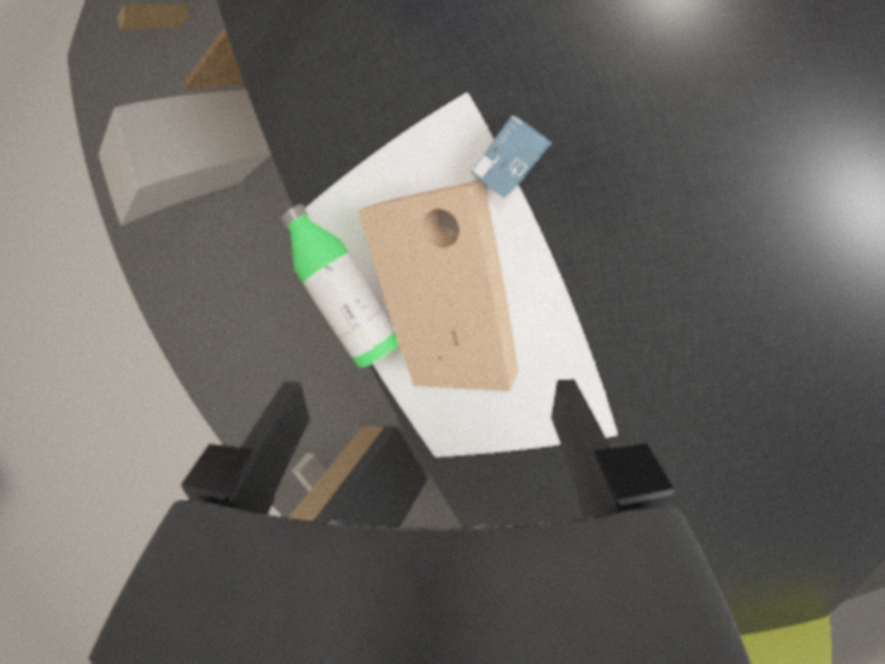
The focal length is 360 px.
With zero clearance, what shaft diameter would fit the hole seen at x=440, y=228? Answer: Approx. 36 millimeters
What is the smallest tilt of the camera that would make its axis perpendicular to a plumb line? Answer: Approx. 51 degrees
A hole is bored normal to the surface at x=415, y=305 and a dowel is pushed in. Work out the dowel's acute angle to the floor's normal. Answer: Approx. 0 degrees
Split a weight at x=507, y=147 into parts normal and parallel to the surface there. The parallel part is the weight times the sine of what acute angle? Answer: Approx. 0 degrees
